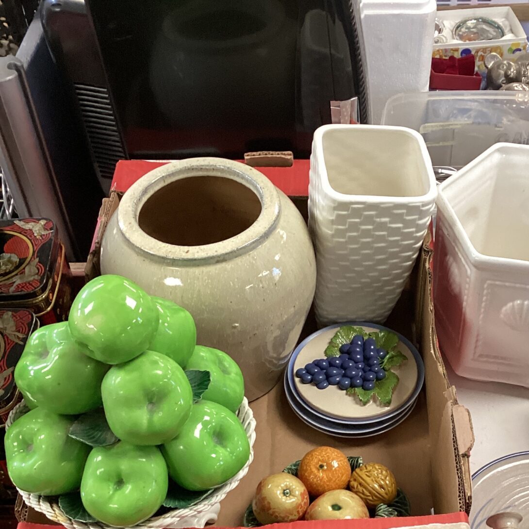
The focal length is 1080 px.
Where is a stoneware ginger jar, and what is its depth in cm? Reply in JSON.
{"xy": [220, 258], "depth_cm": 120.1}
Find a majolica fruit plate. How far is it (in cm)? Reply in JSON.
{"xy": [356, 373], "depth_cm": 135.0}
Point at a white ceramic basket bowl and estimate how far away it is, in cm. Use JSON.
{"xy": [153, 523], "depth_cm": 108.3}
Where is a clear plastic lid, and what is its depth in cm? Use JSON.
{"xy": [481, 121], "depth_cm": 173.8}
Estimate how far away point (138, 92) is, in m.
1.486
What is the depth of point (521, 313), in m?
1.303
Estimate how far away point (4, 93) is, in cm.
143.1
